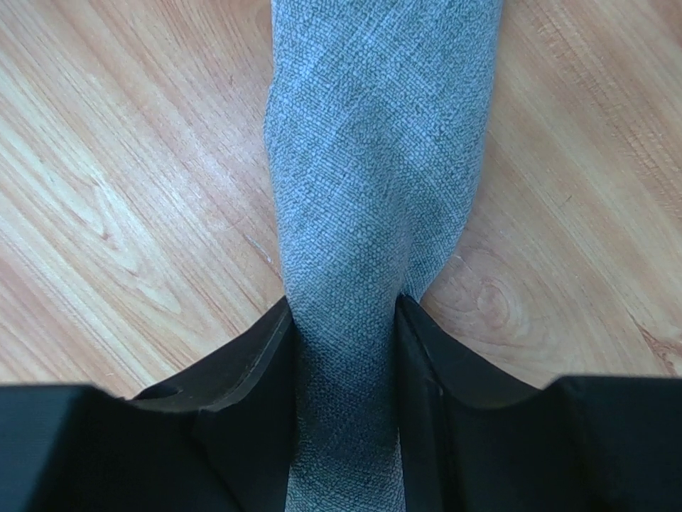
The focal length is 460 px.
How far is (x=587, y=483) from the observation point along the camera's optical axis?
3.4 cm

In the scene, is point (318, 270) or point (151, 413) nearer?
point (151, 413)

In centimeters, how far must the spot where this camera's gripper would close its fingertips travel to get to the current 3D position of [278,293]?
2.4

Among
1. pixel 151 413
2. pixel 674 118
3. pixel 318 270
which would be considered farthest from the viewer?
pixel 674 118

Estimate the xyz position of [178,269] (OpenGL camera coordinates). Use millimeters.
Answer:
(-55, -5, -156)

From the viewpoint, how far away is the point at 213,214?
152mm

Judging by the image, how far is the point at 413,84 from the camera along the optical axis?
12.0 centimetres

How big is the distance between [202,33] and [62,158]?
62 mm

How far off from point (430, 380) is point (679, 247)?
0.118m

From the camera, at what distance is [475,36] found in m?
0.121

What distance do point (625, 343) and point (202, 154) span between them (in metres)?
0.155

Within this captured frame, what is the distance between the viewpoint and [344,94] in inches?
4.61

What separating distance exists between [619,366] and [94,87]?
198mm

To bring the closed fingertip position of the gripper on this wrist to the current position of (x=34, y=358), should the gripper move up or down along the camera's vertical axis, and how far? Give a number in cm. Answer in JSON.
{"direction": "down", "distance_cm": 2.0}

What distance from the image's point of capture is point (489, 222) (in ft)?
0.487

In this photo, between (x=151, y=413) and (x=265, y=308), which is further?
(x=265, y=308)

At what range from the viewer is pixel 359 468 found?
12.5 cm

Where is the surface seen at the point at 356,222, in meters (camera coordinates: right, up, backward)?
(0.004, 0.009, -0.118)

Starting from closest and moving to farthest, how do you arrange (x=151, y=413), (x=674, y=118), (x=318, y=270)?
(x=151, y=413), (x=318, y=270), (x=674, y=118)

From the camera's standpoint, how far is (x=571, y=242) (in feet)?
0.486

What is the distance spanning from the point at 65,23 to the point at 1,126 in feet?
0.131

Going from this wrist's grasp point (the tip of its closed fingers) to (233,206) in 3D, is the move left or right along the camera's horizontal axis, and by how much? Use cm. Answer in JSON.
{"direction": "left", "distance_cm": 3.7}

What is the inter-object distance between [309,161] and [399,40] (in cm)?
3.9

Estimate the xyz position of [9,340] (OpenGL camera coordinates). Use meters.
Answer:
(-0.118, -0.030, -0.164)

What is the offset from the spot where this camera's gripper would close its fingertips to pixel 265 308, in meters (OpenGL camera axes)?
(-0.027, -0.001, -0.008)

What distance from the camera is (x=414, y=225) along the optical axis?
130 mm

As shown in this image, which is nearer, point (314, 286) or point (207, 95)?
point (314, 286)
